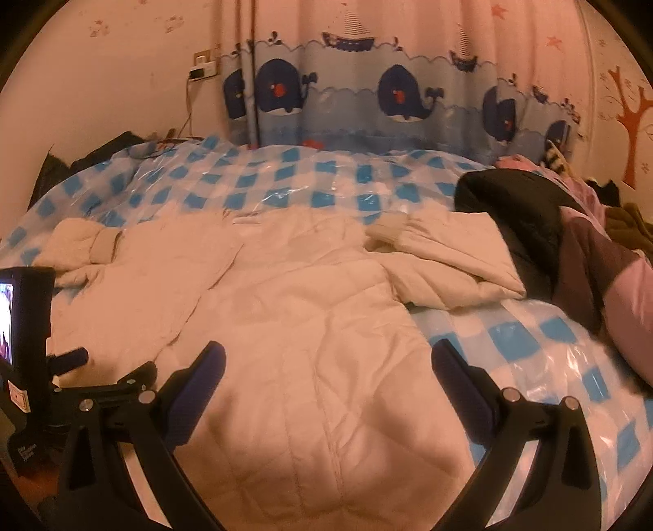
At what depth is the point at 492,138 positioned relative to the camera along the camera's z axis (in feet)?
2.184

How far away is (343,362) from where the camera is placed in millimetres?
201

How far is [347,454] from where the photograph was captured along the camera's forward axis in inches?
5.10

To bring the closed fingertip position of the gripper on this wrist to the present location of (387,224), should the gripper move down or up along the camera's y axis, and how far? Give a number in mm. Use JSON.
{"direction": "up", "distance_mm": 105}

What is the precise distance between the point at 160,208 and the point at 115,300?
0.317 meters

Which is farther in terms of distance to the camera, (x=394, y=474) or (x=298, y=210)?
(x=298, y=210)

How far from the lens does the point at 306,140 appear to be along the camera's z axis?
0.842 m

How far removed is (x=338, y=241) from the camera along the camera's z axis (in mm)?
380

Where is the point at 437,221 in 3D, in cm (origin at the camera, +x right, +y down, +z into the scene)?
(16.1, -7.3, 33.7)

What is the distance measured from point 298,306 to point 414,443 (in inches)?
6.43

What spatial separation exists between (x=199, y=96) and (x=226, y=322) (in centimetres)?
112.4

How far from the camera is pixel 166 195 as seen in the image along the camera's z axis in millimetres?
518

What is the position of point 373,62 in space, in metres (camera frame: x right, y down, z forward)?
(0.166, -0.747, 0.655)

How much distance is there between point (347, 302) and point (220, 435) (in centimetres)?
17.7

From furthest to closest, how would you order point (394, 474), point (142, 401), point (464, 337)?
point (464, 337), point (394, 474), point (142, 401)

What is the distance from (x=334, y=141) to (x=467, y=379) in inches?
36.54

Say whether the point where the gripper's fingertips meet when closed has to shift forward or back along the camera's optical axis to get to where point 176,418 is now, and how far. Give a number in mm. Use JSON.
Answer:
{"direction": "back", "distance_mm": 69}

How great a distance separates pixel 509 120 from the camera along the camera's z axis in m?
0.733

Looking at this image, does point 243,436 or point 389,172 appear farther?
point 389,172

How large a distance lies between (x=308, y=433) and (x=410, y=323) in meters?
0.161

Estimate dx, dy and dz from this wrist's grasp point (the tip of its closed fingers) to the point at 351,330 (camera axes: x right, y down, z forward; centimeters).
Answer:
(2.2, 1.8, 10.1)

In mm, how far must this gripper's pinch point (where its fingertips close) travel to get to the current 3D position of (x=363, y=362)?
85

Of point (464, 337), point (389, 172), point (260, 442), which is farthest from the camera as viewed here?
point (389, 172)

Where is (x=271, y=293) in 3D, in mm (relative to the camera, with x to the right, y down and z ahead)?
(-56, 22, 248)

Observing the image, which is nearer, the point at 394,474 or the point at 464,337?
the point at 394,474

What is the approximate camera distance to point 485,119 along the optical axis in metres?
0.641

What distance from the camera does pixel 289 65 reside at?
0.685 m
